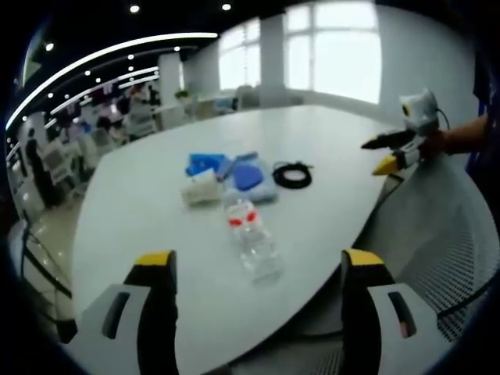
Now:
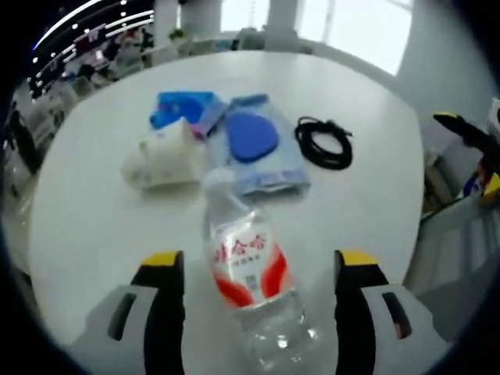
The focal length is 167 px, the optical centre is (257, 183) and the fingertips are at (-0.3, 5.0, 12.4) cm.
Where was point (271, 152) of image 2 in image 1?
[258, 184]
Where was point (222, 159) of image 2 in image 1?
[232, 189]
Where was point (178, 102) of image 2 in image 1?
[203, 160]
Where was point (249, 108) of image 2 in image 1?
[246, 162]
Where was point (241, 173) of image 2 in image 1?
[242, 194]
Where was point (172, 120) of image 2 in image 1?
[201, 170]
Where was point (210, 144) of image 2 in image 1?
[225, 182]
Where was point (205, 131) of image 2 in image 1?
[222, 176]
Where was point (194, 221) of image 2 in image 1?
[219, 218]
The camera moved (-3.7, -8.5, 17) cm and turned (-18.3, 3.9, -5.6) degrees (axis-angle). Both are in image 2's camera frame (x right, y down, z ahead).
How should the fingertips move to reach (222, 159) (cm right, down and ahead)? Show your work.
Match in image 1: (232, 189)
Lens distortion: small
Corrected for the turn = (232, 189) rotated by (18.3, -3.9, 5.6) degrees = (221, 131)
Disparity in y = 131 − 159 = -28 px
Pixels from centre = 131 − 183 = -52 px
Depth = (focal length × move down − pixels from centre × move ahead) / disparity = (167 × (-8.5) − (-52) × 17) / (-28) = (-1419.5 − (-884)) / (-28) = -535.5 / (-28) = 19.1 cm
Right of the camera = (x − centre x) × depth / focal length = (222 − 257) × 19.1 / 167 = -4.0 cm
Down from the camera = (y − centre y) × depth / focal length = (159 − 183) × 19.1 / 167 = -2.7 cm
From the fingertips = (right, down, depth) − fingertips = (-4.0, -2.7, 19.1) − (-0.3, 5.0, 12.4) = (-3.7, -7.7, 6.7) cm
If I closed now, would that point be between the fingertips? no
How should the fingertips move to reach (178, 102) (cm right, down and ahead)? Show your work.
Match in image 1: (203, 160)
Lens distortion: too large to triangulate
Depth ≈ 23.3 cm
Right of the camera ≈ -13.1 cm
Down from the camera ≈ -13.4 cm
From the fingertips = (right, down, depth) − fingertips = (-13.1, -13.4, 23.3) − (-0.3, 5.0, 12.4) = (-12.8, -18.4, 10.9) cm
If I closed now, would that point be between the fingertips? no
